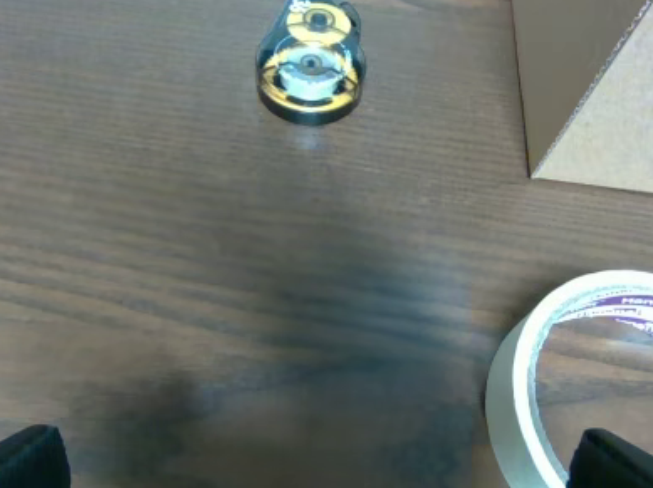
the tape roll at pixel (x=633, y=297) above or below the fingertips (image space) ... above
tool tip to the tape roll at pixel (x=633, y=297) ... 140mm
